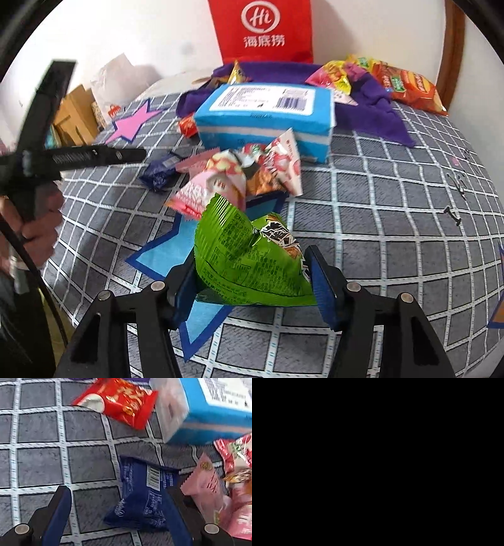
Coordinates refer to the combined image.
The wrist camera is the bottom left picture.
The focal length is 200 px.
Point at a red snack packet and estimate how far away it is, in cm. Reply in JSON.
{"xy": [120, 402], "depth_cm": 17.8}
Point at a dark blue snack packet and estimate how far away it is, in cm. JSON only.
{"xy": [143, 496], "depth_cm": 13.7}
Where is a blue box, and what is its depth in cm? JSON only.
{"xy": [218, 395], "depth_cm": 16.4}
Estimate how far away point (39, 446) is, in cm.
15.8
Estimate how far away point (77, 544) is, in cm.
12.5
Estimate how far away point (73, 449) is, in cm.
16.5
